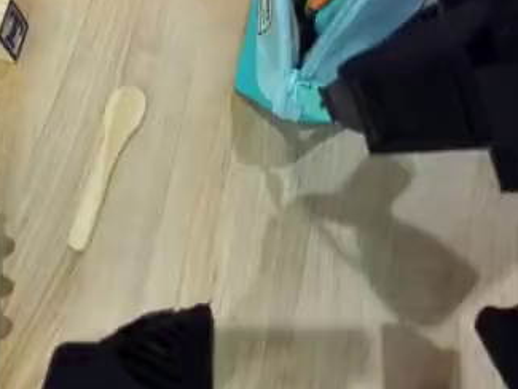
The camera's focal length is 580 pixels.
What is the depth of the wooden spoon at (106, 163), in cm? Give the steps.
Actual size: about 11.0 cm
Edges: (78, 250), (132, 87)
Size in pixels = sqrt((132 - 78)^2 + (250 - 87)^2) = 172 px
Distance from the camera = focal length * actual size / size in pixels = 580 * 11.0 / 172 = 37.1 cm
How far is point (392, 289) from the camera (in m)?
0.340
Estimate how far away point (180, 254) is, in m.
0.354
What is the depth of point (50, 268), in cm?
35.8
